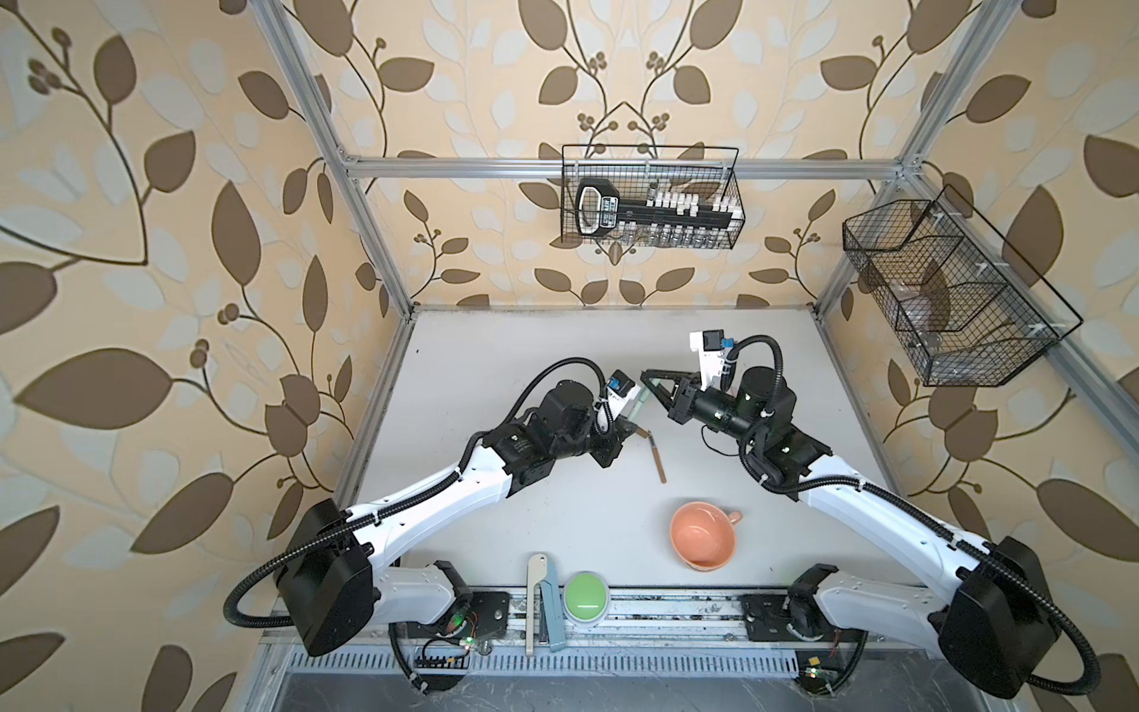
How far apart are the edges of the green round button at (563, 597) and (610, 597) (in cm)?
8.1
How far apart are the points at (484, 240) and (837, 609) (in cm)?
100.6
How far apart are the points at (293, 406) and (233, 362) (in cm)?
15.8
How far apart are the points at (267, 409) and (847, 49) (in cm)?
119.0
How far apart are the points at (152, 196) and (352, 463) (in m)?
0.626
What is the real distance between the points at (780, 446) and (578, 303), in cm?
76.2
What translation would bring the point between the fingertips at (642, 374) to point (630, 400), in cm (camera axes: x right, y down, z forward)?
-2.5, 3.8, -5.3
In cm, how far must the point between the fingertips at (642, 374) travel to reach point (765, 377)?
20.6
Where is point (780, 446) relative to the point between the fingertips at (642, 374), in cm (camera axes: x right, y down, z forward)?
17.4, 9.2, -13.0
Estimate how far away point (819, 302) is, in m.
1.231
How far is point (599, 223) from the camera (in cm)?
87.5
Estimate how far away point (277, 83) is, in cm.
77.7
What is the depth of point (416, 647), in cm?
72.7
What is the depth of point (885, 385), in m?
1.009
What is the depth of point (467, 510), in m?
0.520
